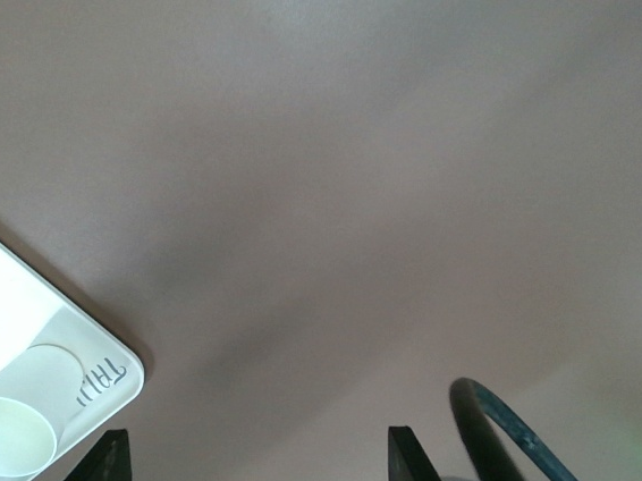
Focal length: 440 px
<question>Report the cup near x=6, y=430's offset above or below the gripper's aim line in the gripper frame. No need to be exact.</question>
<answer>down: 9 cm</answer>
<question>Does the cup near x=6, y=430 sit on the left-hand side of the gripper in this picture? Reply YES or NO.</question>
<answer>YES</answer>
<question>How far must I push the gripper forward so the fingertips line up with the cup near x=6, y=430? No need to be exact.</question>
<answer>approximately 18 cm</answer>
